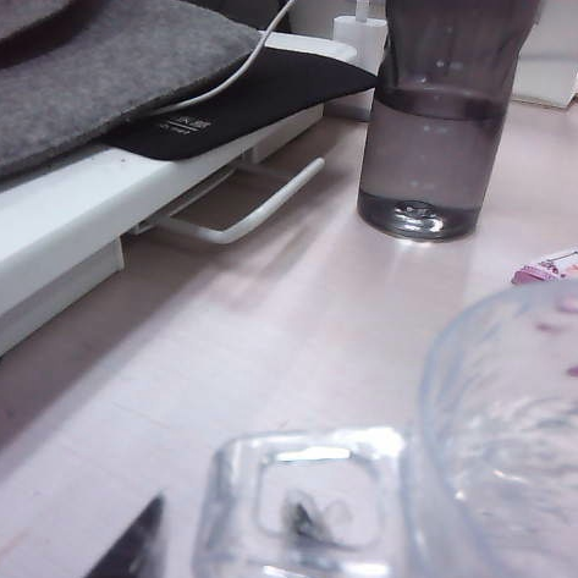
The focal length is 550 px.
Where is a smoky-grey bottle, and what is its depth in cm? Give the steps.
Position in the image: (453, 48)
Opposite edges: (374, 103), (502, 122)
Size in pixels = sqrt((502 - 374)^2 + (122 - 103)^2) = 129 px
Actual size: about 6.5 cm
Distance from the camera = focal length * actual size / size in pixels = 550 * 6.5 / 129 = 27.7 cm
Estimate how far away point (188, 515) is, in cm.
16.4
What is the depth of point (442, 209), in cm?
29.9
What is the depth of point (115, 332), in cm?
23.1
